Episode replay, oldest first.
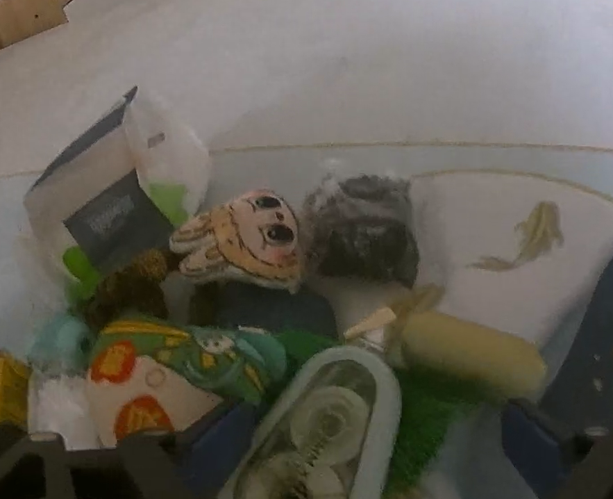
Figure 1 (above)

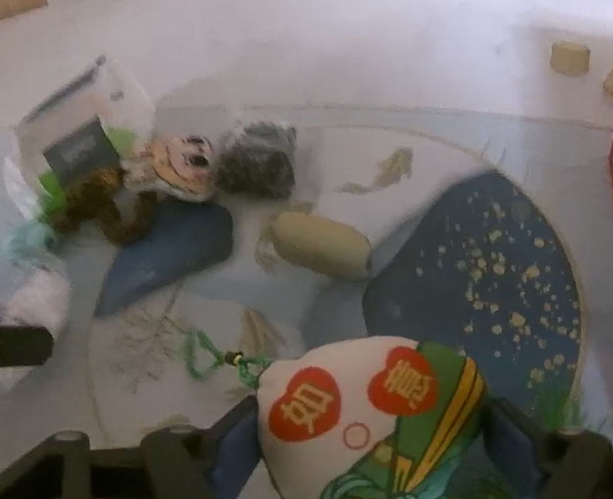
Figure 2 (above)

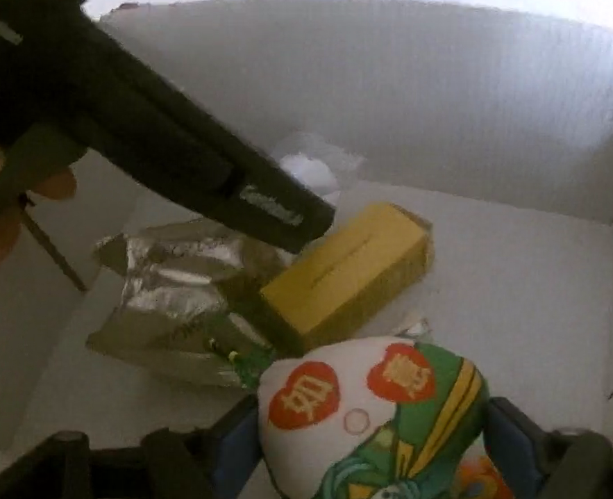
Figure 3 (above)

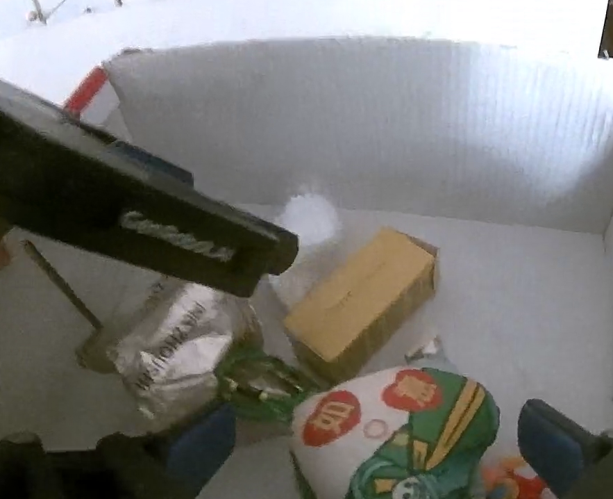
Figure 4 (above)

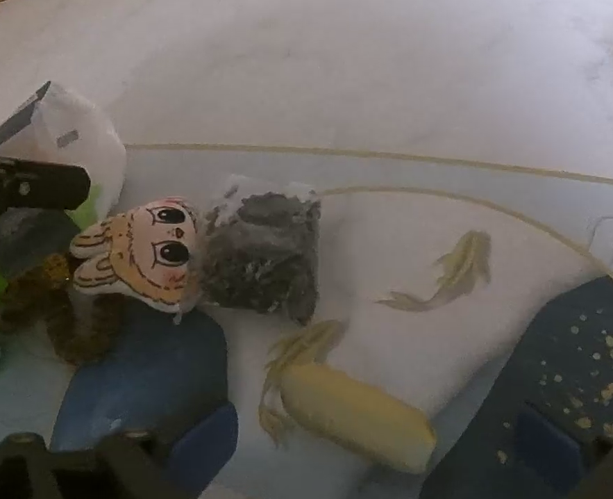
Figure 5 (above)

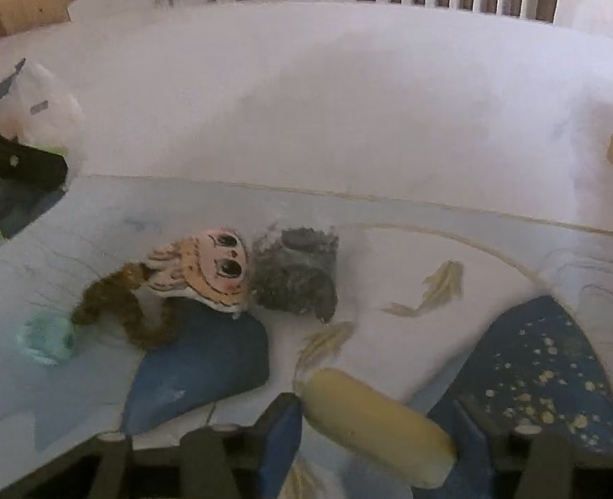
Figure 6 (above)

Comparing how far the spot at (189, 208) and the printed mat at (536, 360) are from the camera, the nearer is the printed mat at (536, 360).
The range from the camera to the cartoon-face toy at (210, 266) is 266 millimetres.
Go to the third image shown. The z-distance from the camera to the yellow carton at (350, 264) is 212 millimetres.
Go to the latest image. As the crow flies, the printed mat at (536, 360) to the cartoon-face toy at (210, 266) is 172 millimetres.
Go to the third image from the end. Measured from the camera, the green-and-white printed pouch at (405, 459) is 139 millimetres away.
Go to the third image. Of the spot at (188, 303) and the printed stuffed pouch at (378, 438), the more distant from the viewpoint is the spot at (188, 303).
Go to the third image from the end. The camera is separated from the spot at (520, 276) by 250 millimetres.
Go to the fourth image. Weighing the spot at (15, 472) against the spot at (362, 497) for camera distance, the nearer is the spot at (15, 472).
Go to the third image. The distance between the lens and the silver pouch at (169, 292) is 202 millimetres.
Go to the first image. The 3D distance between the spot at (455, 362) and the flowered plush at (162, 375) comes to 97 millimetres.
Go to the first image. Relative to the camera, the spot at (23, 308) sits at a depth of 267 millimetres.
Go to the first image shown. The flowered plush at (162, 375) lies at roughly 164 millimetres from the camera.
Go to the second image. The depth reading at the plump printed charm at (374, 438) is 114 millimetres.
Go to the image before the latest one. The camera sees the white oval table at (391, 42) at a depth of 302 millimetres.
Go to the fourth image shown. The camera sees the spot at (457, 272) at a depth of 259 millimetres.
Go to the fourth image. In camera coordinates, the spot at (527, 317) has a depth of 235 millimetres.
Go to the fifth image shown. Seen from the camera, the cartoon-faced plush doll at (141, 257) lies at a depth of 192 millimetres.
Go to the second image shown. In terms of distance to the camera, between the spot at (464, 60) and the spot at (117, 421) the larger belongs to the spot at (464, 60).
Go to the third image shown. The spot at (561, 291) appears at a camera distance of 221 millimetres.
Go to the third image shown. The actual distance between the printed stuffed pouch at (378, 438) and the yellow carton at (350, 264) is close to 105 millimetres.
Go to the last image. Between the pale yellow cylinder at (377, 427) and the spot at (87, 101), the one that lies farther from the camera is the spot at (87, 101).
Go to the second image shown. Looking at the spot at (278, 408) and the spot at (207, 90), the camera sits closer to the spot at (278, 408).
